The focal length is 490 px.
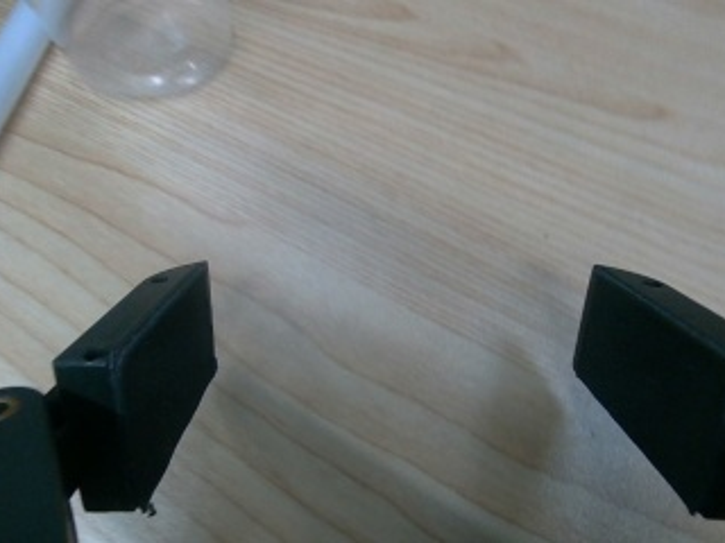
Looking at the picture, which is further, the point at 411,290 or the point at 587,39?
the point at 587,39

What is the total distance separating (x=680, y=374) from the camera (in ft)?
0.232

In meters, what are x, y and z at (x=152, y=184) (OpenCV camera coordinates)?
(-0.055, -0.023, 0.127)

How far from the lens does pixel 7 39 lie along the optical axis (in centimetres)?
13.7

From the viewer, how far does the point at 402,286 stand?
0.118 metres

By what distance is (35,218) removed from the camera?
0.397 feet

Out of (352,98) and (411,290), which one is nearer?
(411,290)

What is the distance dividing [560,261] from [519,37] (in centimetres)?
8.1

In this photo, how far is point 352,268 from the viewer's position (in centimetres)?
11.9

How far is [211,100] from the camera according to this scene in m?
0.141

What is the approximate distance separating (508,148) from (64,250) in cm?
11.9

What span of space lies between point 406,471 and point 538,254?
0.062 meters

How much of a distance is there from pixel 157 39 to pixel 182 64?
0.64 inches

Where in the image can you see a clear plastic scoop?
(143, 39)

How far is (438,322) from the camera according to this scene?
4.50 inches

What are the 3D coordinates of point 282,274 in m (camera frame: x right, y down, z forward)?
(-0.019, 0.001, 0.118)

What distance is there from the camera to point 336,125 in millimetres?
139

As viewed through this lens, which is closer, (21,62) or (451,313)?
(451,313)
